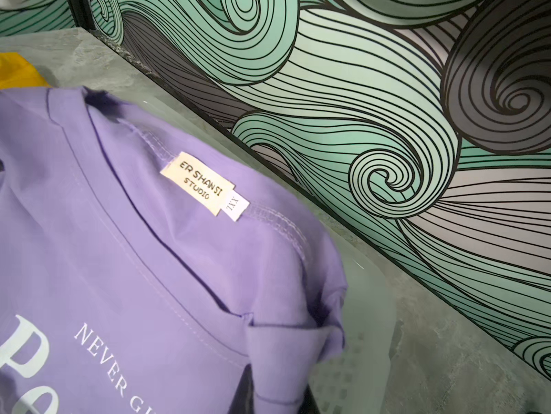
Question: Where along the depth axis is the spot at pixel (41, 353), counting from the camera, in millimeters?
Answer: About 140 millimeters

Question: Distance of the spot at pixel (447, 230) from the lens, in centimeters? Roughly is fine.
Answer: About 34 centimeters

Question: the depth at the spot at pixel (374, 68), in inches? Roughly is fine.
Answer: About 11 inches

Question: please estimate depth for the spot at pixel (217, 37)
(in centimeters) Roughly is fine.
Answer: About 37 centimeters

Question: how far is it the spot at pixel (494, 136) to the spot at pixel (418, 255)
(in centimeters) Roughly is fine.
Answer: About 19 centimeters

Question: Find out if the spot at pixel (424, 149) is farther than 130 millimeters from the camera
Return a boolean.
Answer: True

